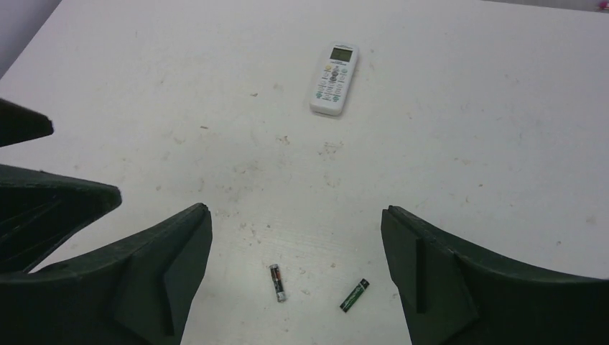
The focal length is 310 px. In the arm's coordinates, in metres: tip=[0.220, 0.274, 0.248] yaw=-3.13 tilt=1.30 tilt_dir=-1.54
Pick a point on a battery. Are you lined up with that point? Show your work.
Battery: at (364, 284)
Going straight down, the gripper lands at: (313, 273)
Gap right in the picture ≈ 0.059 m
Gap up in the picture ≈ -0.014 m
Picture right, in the arm's axes = (cos(yaw), sin(yaw)) = (cos(-3.13), sin(-3.13)) = (-1.000, -0.012)
Picture up, in the arm's axes = (-sin(yaw), cos(yaw)) = (0.012, -1.000)
Move = gap right × picture right + gap up × picture up = 0.059 × (-1.000, -0.012) + (-0.014) × (0.012, -1.000) = (-0.059, 0.013) m
New position = tip + move = (0.220, 0.274) + (-0.059, 0.013) = (0.161, 0.287) m
Distance to move = √((-0.059)² + 0.013²) = 0.060 m
Lined up (within 0.02 m)? 0.060 ≥ 0.02, so no
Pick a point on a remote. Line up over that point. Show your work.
Remote: at (328, 96)
Going straight down, the gripper lands at: (313, 273)
Gap right in the picture ≈ 0.026 m
Gap up in the picture ≈ 0.243 m
Picture right, in the arm's axes = (cos(yaw), sin(yaw)) = (cos(-3.13), sin(-3.13)) = (-1.000, -0.012)
Picture up, in the arm's axes = (-sin(yaw), cos(yaw)) = (0.012, -1.000)
Move = gap right × picture right + gap up × picture up = 0.026 × (-1.000, -0.012) + 0.243 × (0.012, -1.000) = (-0.023, -0.243) m
New position = tip + move = (0.220, 0.274) + (-0.023, -0.243) = (0.197, 0.031) m
Distance to move = √((-0.023)² + (-0.243)²) = 0.244 m
Lined up before the move (within 0.02 m)? 0.244 ≥ 0.02, so no
